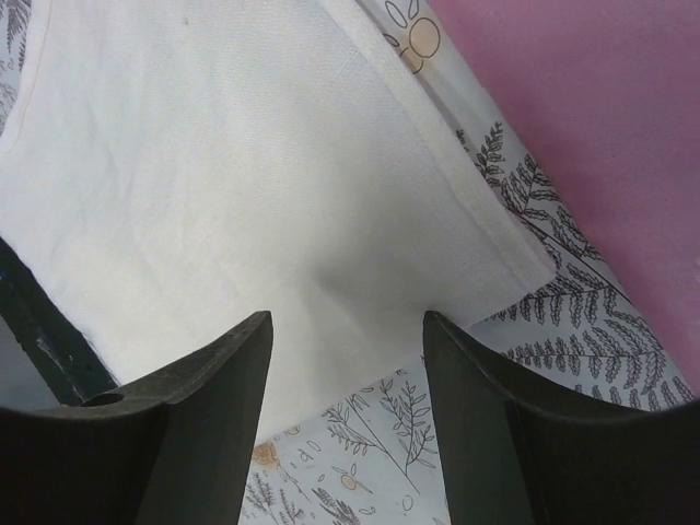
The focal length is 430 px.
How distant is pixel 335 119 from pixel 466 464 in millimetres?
117

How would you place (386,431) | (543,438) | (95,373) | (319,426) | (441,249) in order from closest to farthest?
(543,438) → (441,249) → (386,431) → (319,426) → (95,373)

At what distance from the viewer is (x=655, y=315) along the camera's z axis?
112 mm

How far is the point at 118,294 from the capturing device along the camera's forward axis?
0.255m

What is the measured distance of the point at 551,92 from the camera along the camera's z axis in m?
0.109

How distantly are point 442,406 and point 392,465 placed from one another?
10.0 centimetres

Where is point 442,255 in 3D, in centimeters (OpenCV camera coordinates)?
(3.1, -0.4, 14.6)

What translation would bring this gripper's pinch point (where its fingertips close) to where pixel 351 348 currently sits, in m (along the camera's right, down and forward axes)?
(0.002, 0.015, 0.034)

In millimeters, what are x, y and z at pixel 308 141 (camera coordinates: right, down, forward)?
(-16, -47, 162)

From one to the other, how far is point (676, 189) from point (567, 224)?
3.0cm

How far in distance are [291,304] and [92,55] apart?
15.8cm

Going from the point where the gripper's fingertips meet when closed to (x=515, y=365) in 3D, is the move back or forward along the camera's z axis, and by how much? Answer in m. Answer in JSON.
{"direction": "back", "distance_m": 0.055}

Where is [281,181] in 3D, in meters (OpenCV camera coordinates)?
(-0.028, -0.035, 0.175)

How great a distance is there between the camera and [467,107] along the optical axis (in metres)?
0.131

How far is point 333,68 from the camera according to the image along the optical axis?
147 mm

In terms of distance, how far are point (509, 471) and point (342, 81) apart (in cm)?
12.8

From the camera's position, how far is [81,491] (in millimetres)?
51

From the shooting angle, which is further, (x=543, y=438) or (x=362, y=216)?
(x=362, y=216)

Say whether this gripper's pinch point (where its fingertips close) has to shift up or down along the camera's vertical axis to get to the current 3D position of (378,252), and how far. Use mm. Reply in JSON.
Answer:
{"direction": "up", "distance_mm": 25}

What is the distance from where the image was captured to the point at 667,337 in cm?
11.3

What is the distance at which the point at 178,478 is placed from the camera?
70mm

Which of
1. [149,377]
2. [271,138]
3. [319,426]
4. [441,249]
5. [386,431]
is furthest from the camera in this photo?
[319,426]

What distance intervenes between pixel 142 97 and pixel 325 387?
0.527ft

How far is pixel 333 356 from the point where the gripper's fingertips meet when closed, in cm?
4.5

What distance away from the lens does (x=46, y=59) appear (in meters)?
0.228

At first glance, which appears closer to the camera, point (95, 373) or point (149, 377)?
point (149, 377)

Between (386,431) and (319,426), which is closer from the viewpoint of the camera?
(386,431)
